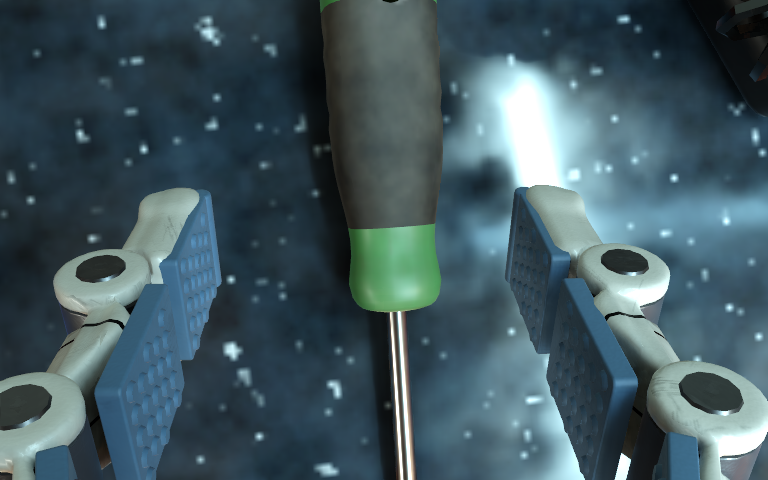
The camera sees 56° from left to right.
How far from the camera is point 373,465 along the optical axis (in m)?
0.22

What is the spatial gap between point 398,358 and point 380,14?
0.316ft

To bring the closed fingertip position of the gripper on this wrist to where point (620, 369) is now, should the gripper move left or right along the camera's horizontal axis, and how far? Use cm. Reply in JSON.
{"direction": "right", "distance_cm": 3.6}

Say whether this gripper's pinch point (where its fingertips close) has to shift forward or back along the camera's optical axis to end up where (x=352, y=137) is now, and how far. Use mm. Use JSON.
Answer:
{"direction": "forward", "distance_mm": 55}

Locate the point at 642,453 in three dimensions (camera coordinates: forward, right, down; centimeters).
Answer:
(9.8, 3.5, 2.9)

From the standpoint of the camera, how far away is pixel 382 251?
7.85 inches

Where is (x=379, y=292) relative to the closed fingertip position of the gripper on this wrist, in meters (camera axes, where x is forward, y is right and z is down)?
(0.060, 0.002, 0.008)

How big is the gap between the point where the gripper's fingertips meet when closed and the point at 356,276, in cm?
6.4

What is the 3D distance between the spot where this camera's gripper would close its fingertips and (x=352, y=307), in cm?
8.5

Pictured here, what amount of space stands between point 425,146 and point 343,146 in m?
0.02

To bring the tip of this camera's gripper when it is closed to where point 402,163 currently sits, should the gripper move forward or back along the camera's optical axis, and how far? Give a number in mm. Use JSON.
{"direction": "forward", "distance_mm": 56}

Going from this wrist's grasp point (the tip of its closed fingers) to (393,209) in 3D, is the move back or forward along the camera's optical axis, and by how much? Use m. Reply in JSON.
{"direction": "forward", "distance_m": 0.058}

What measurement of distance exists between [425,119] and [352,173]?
0.03m

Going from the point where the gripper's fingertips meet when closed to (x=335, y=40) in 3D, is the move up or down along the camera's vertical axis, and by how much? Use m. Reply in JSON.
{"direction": "up", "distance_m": 0.060}

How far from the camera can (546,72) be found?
225mm

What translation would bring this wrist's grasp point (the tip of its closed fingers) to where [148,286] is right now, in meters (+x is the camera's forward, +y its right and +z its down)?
(-0.024, -0.034, 0.001)

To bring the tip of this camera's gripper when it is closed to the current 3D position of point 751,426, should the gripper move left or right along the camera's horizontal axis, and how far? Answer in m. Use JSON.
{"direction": "right", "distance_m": 0.049}

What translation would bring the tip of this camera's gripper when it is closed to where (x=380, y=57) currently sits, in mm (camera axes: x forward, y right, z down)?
(52, 3, -55)

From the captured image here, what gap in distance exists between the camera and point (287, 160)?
0.22 metres

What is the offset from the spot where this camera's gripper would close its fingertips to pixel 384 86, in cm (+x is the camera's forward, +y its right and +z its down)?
(5.3, 0.4, -4.7)
